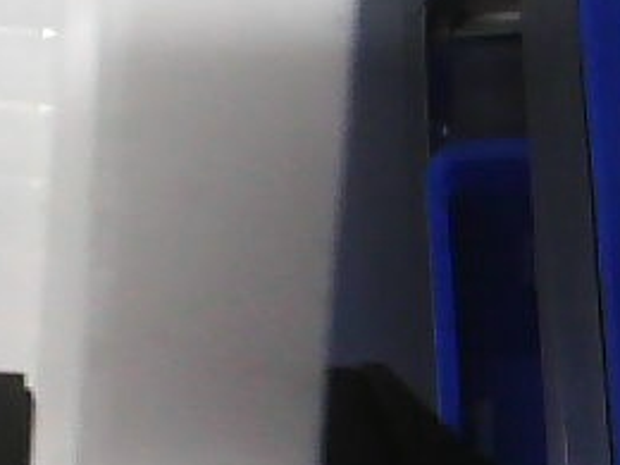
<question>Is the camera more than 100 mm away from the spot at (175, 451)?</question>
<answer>No</answer>
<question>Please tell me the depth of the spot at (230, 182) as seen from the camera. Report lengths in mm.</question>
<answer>Around 73 mm</answer>
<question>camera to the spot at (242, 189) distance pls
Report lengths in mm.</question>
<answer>Around 74 mm</answer>
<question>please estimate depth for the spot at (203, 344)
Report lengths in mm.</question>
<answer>Around 75 mm</answer>
